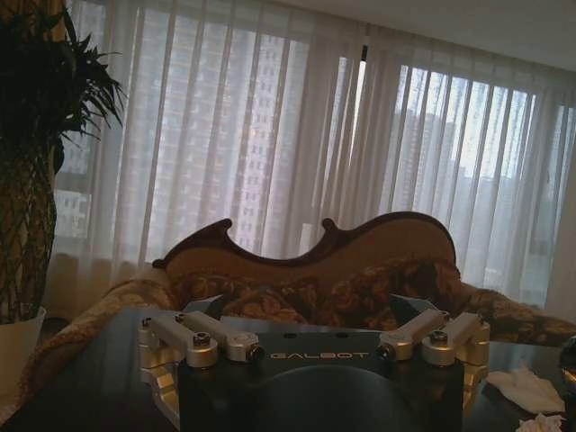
Operator: Estimate how far from the lens the spot at (535, 169) is.
A: 2.82 m
B: 4.30 m
C: 6.54 m
D: 9.96 m
Robot: A
Operator: I need to know: is the spot at (495, 129) nearer the camera than the spot at (94, 176) is?
A: Yes
B: No
Robot: B
Operator: What's the depth of the spot at (339, 103) in this frame?
A: 3.70 m
B: 2.53 m
Robot: B
Operator: Is the distance from the camera to the spot at (490, 21) greater than the distance to the spot at (327, 72)?
A: No
B: Yes
Robot: A
Operator: i need the depth for the spot at (90, 208)
A: 1.06 m
B: 2.32 m
C: 5.11 m
D: 0.48 m
Robot: B
